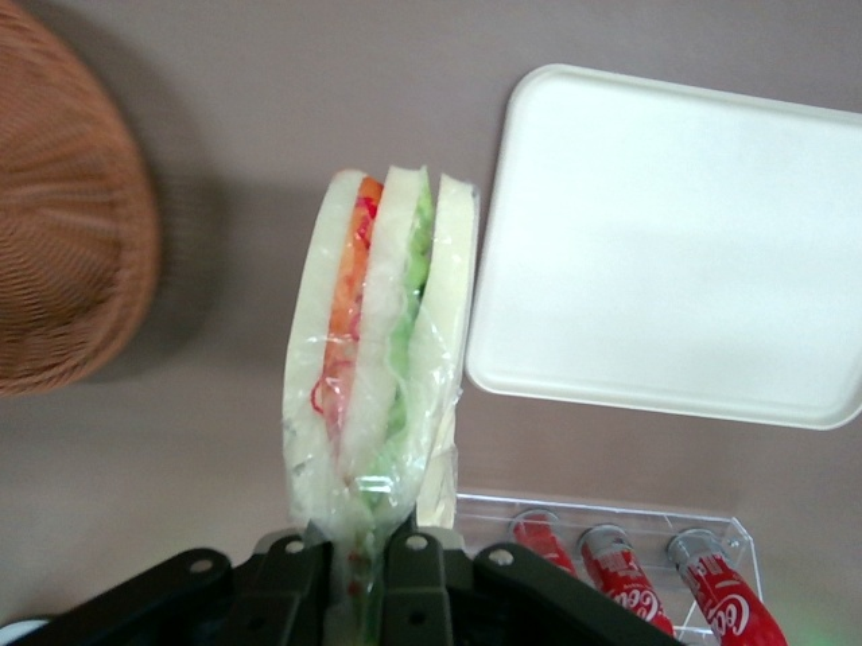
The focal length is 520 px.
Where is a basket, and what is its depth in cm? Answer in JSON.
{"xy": [54, 228], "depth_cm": 39.4}
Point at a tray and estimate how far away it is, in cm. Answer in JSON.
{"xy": [674, 242], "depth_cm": 42.6}
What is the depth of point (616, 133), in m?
0.393
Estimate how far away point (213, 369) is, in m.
0.458
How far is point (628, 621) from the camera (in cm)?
9.1
